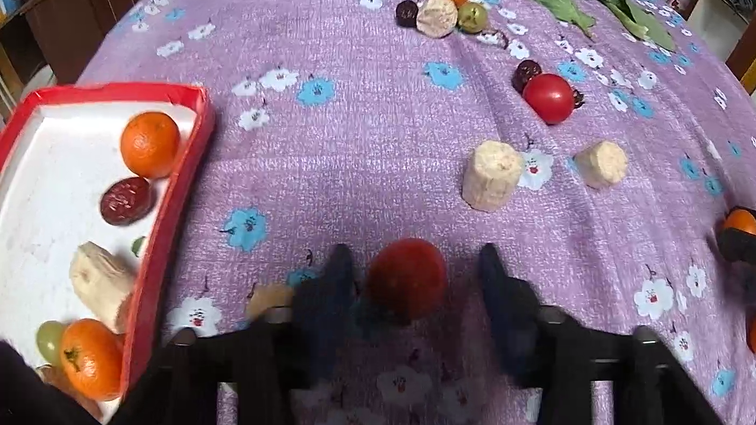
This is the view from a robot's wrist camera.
Which direction, right or left as seen in the image, should the pale chunk be nudged to get it closer to the red tomato located at (x=406, y=285)?
right

To separate the pale chunk from the red tomato located at (x=406, y=285) by inserting the gripper between them, on which side of the pale chunk does it enter in the image, left or right?
right

To move the red tray located at (x=177, y=164) closer to the middle of the picture, which way would it have to go, right or left?
right

Was the camera aimed too far right to have the red tray located at (x=177, y=164) centred?
yes

